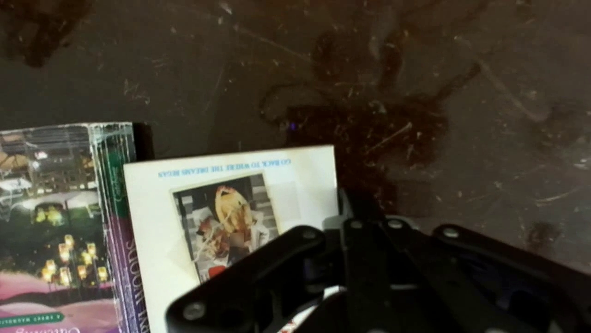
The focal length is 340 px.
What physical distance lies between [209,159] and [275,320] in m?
0.100

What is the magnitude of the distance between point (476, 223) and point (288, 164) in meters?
0.103

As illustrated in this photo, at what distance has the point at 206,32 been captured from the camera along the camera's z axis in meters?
0.178

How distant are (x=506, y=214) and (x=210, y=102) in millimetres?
166

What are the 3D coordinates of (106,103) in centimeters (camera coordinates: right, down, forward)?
(-10.6, -3.6, 18.8)

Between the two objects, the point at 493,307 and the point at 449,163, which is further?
the point at 449,163

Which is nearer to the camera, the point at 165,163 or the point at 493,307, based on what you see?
the point at 493,307

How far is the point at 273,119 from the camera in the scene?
18.0 centimetres

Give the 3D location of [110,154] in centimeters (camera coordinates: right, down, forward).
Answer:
(-10.3, -0.8, 18.6)

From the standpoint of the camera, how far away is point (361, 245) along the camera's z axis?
109 mm

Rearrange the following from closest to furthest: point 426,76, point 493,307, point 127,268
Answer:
point 493,307 < point 426,76 < point 127,268

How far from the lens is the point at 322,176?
178 millimetres

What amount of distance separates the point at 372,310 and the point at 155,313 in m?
0.159

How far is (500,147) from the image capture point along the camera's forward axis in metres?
0.171

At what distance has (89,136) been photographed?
185 millimetres

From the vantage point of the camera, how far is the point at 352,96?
0.175m

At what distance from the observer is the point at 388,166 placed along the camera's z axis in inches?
7.01

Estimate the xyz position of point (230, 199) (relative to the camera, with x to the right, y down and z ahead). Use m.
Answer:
(-0.036, 0.016, 0.182)

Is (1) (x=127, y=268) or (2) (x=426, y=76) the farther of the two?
(1) (x=127, y=268)

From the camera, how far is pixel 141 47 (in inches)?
7.16

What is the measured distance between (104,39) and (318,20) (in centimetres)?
11.6

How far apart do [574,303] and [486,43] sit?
125 millimetres

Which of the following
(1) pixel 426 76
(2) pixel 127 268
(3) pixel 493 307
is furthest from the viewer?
(2) pixel 127 268
